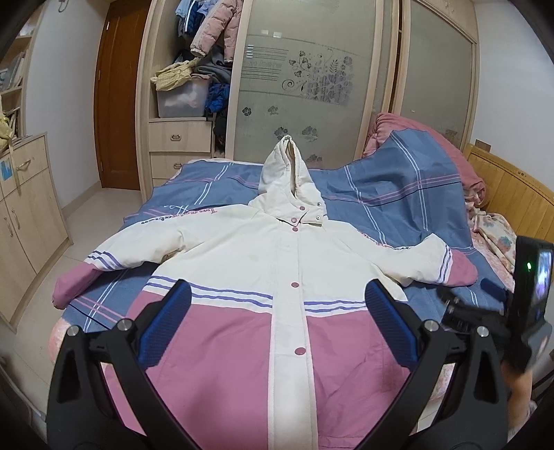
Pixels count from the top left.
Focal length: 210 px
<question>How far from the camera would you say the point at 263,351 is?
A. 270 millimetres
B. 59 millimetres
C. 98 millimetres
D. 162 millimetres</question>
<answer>A</answer>
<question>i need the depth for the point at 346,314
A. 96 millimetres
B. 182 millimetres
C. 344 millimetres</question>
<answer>C</answer>
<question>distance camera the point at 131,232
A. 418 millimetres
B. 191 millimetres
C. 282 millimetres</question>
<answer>A</answer>
